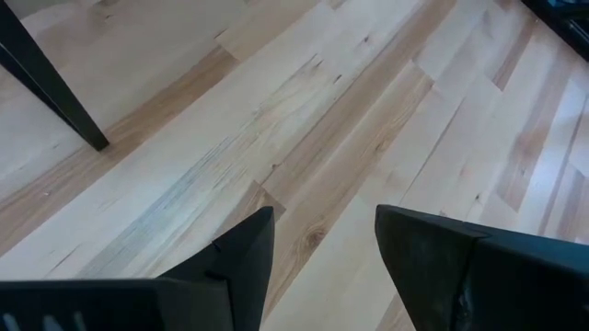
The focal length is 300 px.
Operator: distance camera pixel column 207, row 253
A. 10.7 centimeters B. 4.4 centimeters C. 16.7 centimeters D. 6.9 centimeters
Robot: D.
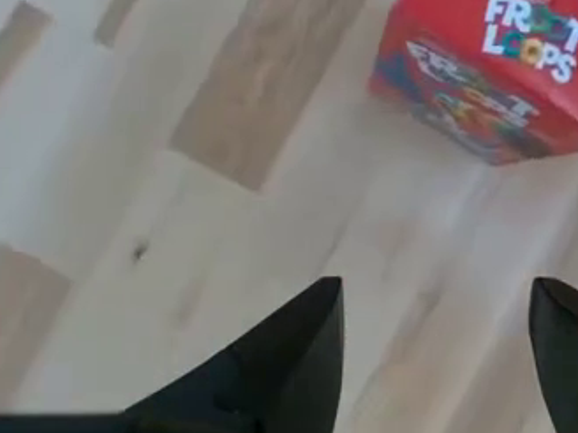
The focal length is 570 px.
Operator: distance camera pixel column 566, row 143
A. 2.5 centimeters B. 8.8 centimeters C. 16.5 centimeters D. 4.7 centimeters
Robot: C.
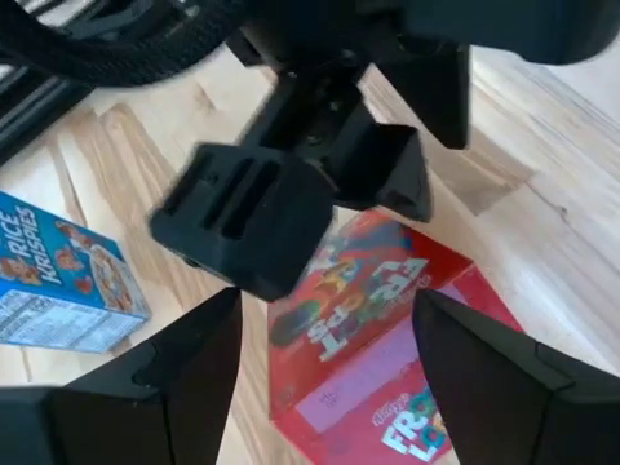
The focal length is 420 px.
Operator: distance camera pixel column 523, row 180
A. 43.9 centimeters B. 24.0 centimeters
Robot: B.
